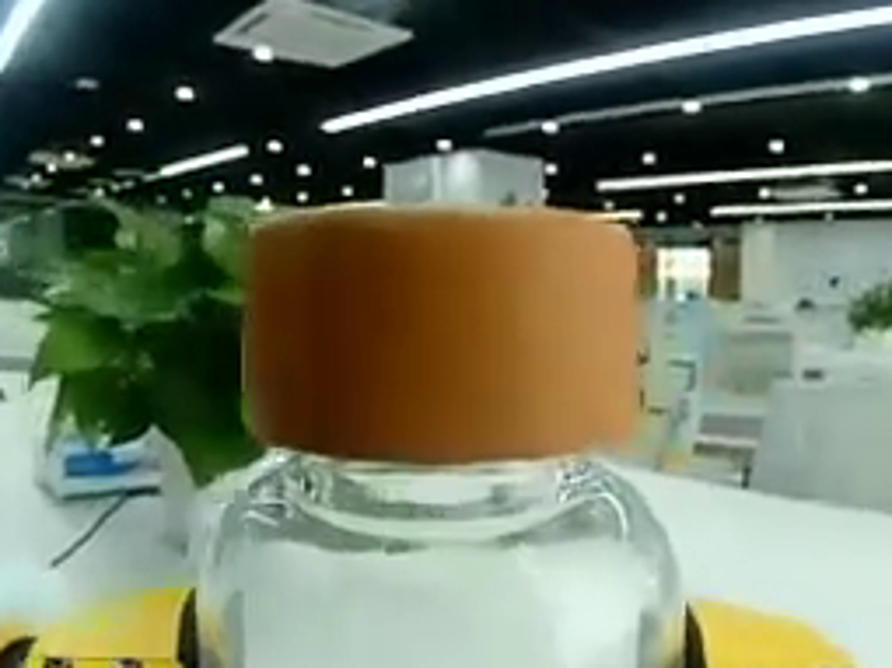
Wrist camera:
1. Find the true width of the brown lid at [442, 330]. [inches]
approximately 1.1 in
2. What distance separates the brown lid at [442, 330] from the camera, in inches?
approximately 2.9 in
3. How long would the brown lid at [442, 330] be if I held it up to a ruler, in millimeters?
approximately 47 mm
